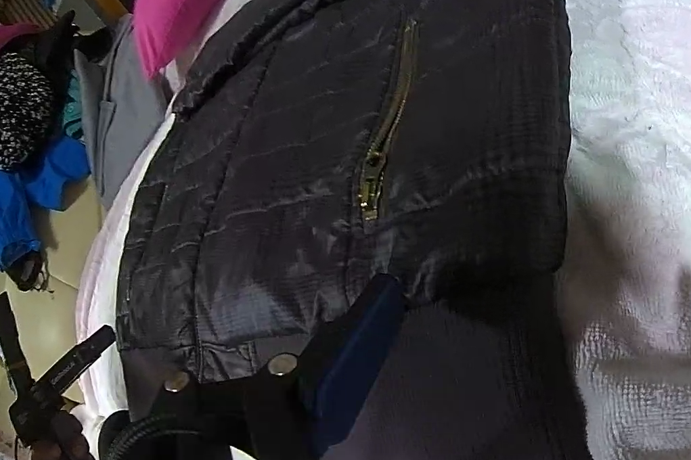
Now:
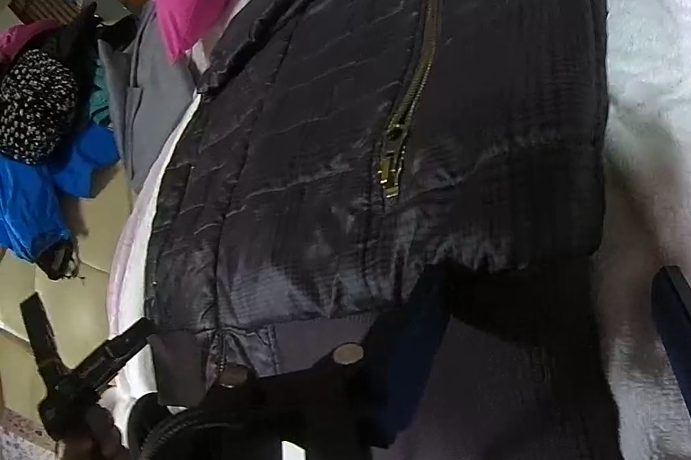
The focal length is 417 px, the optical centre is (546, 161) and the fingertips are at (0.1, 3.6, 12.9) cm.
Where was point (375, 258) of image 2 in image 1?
[355, 276]
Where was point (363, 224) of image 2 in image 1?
[344, 245]
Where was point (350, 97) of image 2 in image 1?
[329, 124]
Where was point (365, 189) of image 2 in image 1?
[345, 212]
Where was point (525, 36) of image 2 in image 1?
[496, 74]
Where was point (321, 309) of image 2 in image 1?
[302, 325]
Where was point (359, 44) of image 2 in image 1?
[337, 74]
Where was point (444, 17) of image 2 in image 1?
[420, 51]
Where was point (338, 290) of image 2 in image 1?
[319, 306]
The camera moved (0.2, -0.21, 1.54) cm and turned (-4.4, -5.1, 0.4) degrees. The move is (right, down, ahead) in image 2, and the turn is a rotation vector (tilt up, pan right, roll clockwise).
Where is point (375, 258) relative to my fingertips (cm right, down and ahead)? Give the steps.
In image 1: (355, 276)
Lens distortion: too large to triangulate
Estimated depth ≈ 14.0 cm
Right of the camera ≈ -6.2 cm
Down from the camera ≈ 3.5 cm
Offset = (right, down, depth) − fingertips = (-6.2, 3.5, 14.0) − (0.1, 3.6, 12.9) = (-6.3, -0.1, 1.1) cm
Is that point where the fingertips would close? no
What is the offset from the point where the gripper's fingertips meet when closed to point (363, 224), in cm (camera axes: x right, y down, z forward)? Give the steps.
In image 1: (344, 245)
Lens distortion: too large to triangulate
Estimated depth ≈ 15.1 cm
Right of the camera ≈ -7.2 cm
Down from the camera ≈ 2.5 cm
Offset = (right, down, depth) − fingertips = (-7.2, 2.5, 15.1) − (0.1, 3.6, 12.9) = (-7.3, -1.1, 2.2) cm
Is that point where the fingertips would close? no
